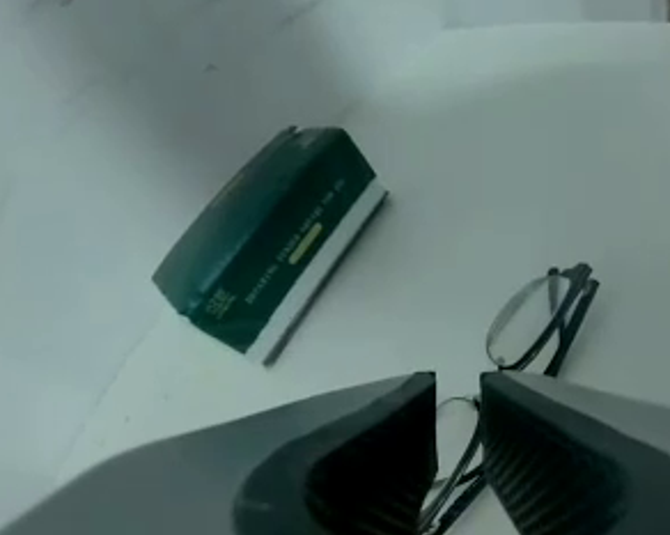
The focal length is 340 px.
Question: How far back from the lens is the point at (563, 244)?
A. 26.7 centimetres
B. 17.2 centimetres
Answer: B.

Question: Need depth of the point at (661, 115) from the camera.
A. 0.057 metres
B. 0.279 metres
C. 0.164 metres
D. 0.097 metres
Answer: C.

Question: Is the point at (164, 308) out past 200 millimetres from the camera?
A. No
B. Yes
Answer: B.

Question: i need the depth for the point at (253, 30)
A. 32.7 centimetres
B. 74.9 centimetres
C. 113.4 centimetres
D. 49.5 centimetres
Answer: A.

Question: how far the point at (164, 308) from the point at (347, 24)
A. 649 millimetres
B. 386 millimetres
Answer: B.

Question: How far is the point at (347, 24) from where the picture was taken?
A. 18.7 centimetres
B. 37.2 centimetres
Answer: B.

